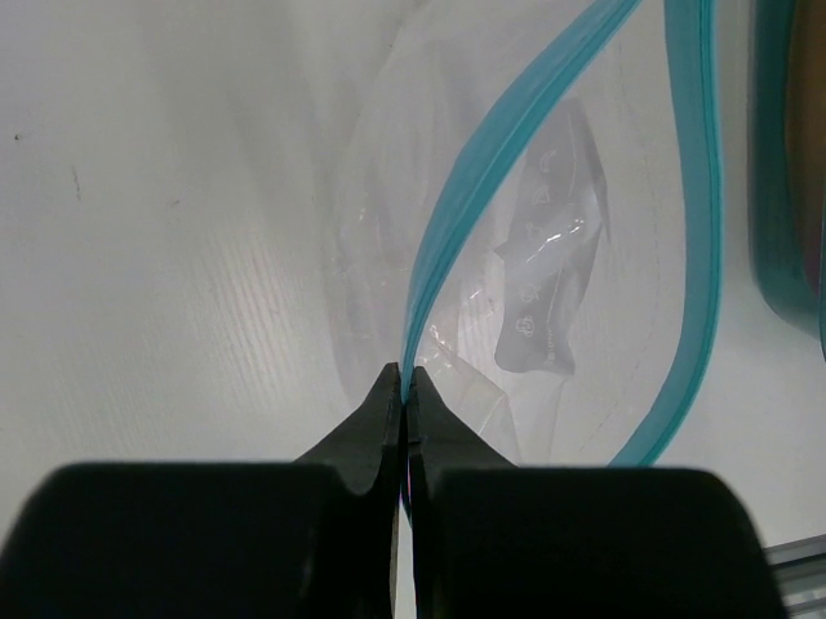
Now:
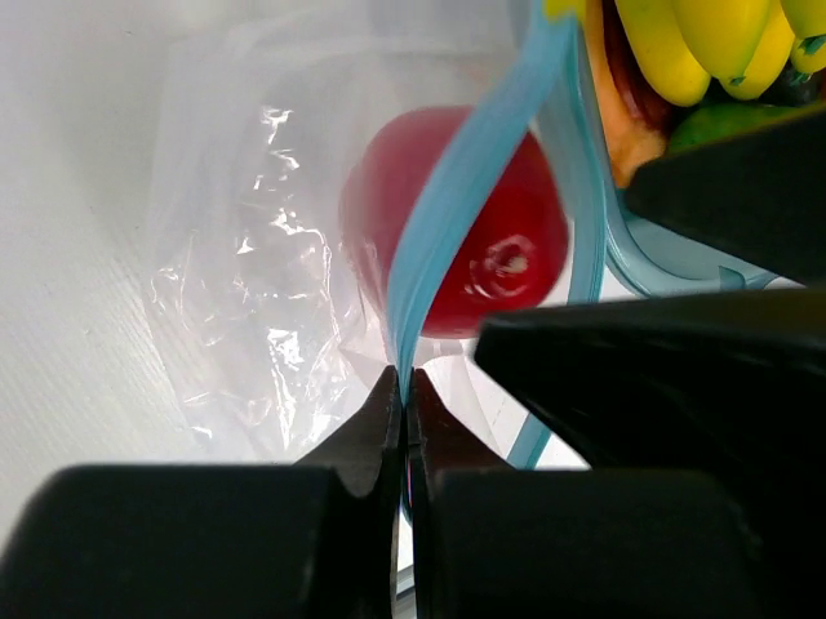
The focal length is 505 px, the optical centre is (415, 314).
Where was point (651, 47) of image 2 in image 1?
out of view
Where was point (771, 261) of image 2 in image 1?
moved
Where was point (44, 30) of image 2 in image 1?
[323, 36]
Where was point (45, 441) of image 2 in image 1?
[216, 404]
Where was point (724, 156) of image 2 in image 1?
moved
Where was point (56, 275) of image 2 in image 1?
[268, 254]
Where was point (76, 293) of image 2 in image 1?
[280, 274]
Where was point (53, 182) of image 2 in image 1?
[290, 170]
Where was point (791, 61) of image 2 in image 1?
out of view
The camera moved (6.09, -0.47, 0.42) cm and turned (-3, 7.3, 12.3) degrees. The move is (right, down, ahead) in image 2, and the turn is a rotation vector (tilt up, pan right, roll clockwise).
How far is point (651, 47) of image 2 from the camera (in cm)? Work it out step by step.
Match in image 1: out of view, so can't triangulate
Estimated depth ≈ 24.2 cm
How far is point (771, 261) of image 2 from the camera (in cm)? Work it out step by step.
Match in image 1: it moved, so can't triangulate
Estimated depth ≈ 13.0 cm
